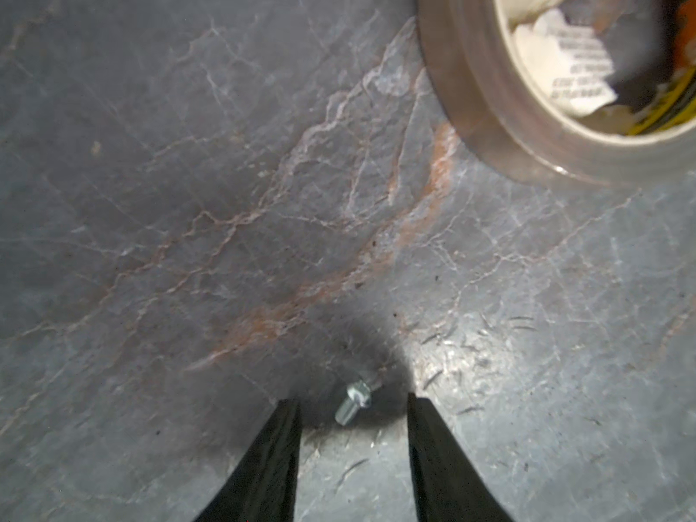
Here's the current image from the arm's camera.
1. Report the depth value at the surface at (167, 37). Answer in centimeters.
7.7 cm
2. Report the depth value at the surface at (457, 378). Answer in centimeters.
10.1 cm
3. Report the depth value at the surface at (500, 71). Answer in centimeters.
6.8 cm
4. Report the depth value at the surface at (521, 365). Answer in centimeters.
10.3 cm
